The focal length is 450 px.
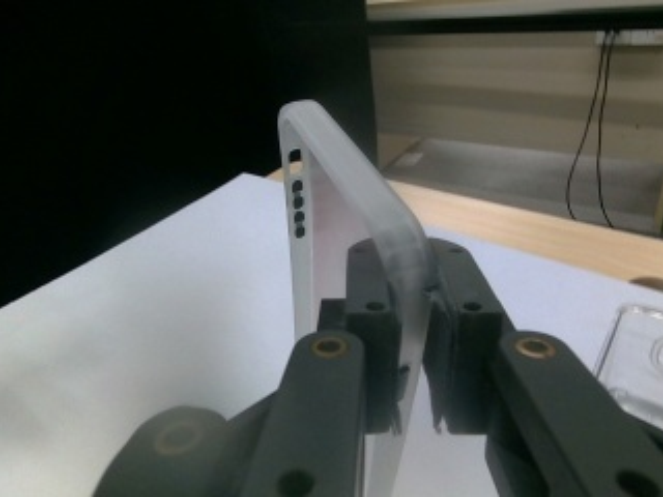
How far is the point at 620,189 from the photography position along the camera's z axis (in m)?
1.400

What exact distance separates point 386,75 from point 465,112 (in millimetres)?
336

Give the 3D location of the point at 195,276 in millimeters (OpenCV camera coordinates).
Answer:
(-144, 30, 494)

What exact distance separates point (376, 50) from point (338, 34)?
0.444 m

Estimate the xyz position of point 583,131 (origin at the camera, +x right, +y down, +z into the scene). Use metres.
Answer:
(0.776, -0.361, 1.328)

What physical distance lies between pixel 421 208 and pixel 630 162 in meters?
1.147

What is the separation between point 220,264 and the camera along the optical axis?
19.82 inches

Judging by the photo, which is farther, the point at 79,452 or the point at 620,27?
the point at 620,27

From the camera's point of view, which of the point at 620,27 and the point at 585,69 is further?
the point at 585,69

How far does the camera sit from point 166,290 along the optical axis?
0.485 meters

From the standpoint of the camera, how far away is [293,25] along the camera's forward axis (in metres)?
1.142

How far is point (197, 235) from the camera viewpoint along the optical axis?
56.6 centimetres

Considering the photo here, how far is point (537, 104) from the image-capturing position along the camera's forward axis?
1.373 m

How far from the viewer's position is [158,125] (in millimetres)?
969

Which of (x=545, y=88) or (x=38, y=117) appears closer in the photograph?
(x=38, y=117)

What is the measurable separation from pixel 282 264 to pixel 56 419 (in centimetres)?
23.0

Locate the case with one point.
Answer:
(340, 226)

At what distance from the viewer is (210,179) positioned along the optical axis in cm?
108.8
